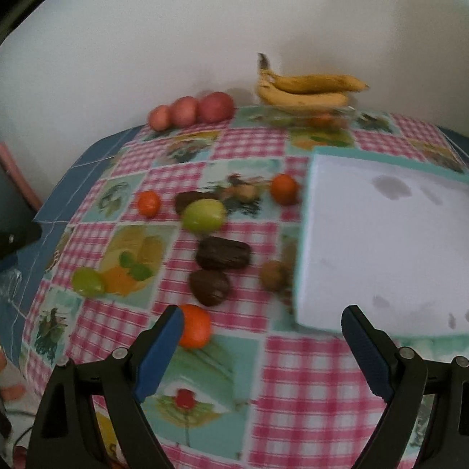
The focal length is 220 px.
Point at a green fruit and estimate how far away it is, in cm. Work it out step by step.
Location: (204, 215)
Endpoints: (180, 216), (226, 216)
Span in the image = 226 - 180 = 46 px
Physical span ≈ 5.2 cm
Depth = focal length * physical span / span in the image = 220 * 5.2 / 46 = 24.9 cm
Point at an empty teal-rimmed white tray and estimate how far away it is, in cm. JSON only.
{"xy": [399, 238], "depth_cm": 21.3}
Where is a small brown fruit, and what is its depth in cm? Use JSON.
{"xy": [274, 275], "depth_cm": 19.1}
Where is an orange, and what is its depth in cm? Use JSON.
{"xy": [194, 325], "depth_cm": 16.7}
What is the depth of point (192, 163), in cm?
33.8
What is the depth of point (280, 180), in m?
0.248
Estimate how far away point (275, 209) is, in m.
0.261
